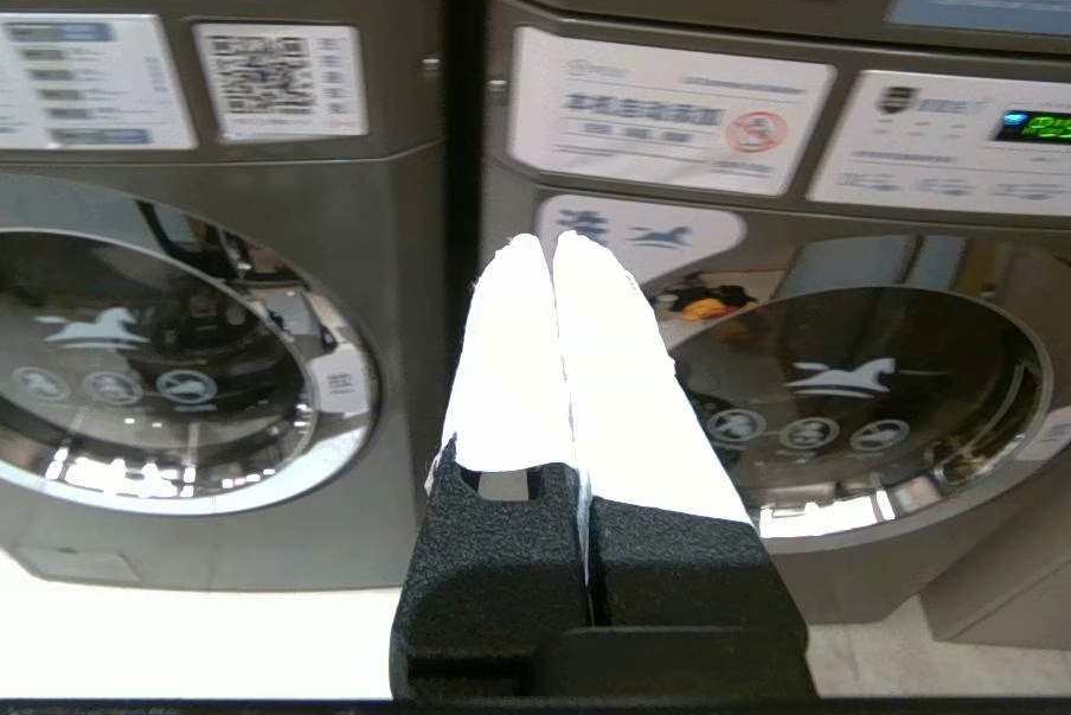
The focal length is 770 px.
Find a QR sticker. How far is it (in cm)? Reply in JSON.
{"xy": [280, 66], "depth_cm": 50.6}
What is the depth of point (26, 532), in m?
1.043
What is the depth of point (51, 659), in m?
1.128
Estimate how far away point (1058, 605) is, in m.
1.092
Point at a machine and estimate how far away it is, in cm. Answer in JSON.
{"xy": [886, 132], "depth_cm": 49.5}
